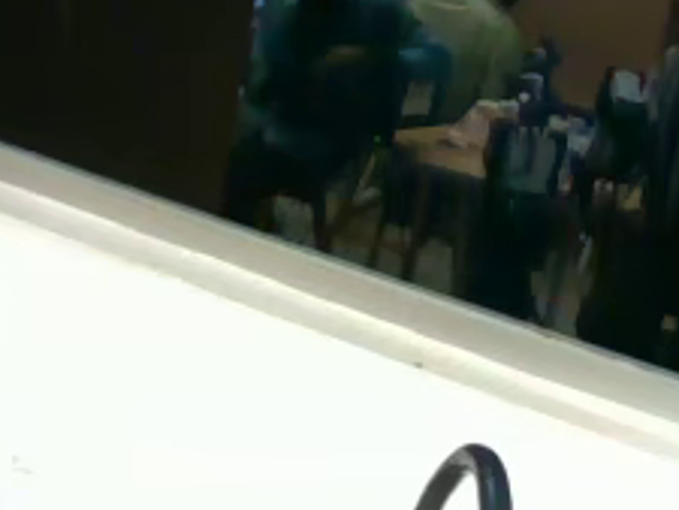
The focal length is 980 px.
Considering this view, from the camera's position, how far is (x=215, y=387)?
0.68 metres

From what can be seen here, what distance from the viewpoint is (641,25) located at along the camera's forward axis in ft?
8.52

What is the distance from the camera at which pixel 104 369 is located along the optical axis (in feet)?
2.38

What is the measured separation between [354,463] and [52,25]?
87.4 centimetres

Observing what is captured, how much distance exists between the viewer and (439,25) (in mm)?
2802

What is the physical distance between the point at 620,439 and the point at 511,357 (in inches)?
3.16

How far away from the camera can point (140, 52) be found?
1438 mm

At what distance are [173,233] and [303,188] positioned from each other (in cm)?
209.9

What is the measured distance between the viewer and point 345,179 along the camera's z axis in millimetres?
2836

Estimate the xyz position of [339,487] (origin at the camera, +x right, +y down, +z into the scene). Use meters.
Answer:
(0.003, 0.148, 0.641)

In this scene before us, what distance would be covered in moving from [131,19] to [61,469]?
2.638 feet

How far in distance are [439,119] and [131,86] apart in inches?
58.03

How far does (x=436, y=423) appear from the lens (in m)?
0.60

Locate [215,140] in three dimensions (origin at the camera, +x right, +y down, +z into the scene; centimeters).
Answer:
(-19.0, -18.5, 162.4)

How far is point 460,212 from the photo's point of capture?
8.784ft

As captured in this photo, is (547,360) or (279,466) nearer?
(547,360)

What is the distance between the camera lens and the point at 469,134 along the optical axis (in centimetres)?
264.4

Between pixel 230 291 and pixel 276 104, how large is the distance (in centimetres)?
203.4

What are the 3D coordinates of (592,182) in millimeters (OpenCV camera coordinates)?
(654, -185, 2451)
